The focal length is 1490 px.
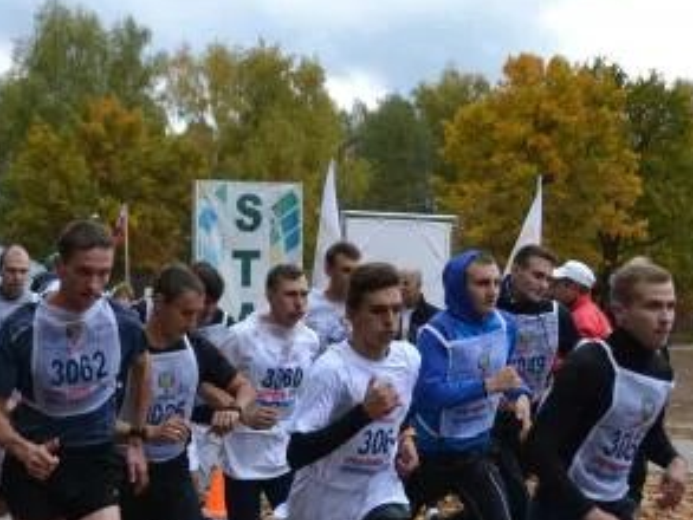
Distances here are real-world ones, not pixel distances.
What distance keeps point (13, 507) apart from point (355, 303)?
5.52 ft

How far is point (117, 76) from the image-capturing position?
230 ft

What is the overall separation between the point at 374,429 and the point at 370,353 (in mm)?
319

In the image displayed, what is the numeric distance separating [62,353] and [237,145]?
61109 millimetres

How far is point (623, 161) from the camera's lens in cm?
5839

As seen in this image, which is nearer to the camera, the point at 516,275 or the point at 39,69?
the point at 516,275

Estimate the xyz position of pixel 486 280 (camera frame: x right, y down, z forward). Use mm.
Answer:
(727, 105, 8005)

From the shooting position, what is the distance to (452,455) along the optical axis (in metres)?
7.93

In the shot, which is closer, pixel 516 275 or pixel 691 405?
pixel 516 275

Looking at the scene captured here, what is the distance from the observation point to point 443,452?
794cm

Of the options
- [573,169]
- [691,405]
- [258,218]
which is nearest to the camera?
[258,218]

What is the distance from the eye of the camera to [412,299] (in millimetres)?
10504

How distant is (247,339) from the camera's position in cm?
885

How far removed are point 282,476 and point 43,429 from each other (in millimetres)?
2274

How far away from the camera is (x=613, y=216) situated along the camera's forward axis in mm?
57291

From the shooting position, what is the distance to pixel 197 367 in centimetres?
727

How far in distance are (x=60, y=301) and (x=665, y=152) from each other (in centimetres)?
6329

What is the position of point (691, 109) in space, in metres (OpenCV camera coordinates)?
(15.45, -6.79, 69.38)

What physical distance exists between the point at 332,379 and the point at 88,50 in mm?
65947

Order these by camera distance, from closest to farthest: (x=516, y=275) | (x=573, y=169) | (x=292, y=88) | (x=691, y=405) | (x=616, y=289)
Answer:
1. (x=616, y=289)
2. (x=516, y=275)
3. (x=691, y=405)
4. (x=573, y=169)
5. (x=292, y=88)

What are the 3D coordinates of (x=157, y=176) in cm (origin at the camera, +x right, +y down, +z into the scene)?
(-778, -346, 6094)

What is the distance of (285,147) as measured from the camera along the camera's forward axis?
64.2m

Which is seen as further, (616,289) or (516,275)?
(516,275)
